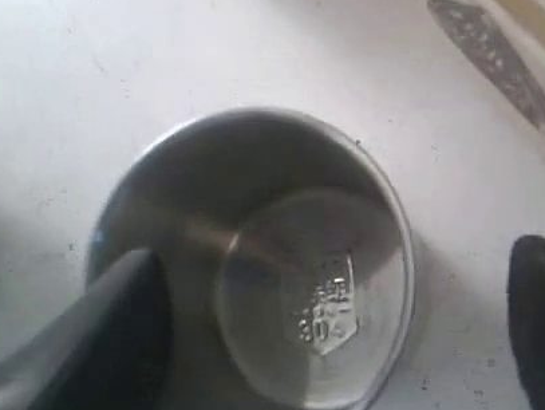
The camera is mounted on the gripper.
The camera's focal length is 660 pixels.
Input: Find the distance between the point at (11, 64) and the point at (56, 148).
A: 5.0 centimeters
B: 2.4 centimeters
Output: A
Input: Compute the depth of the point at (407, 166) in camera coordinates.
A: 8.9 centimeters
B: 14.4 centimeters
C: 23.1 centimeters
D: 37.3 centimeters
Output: C
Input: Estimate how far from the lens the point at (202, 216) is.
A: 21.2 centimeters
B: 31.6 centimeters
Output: A
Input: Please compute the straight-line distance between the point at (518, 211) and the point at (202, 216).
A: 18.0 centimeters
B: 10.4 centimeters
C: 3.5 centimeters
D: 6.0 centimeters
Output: B
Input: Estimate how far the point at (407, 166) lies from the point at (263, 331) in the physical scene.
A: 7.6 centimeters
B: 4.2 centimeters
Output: A
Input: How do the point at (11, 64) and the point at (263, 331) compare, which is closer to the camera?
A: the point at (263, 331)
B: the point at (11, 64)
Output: A
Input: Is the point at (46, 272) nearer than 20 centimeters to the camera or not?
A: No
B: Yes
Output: A
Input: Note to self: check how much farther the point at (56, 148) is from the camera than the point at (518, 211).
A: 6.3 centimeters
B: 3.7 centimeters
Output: A
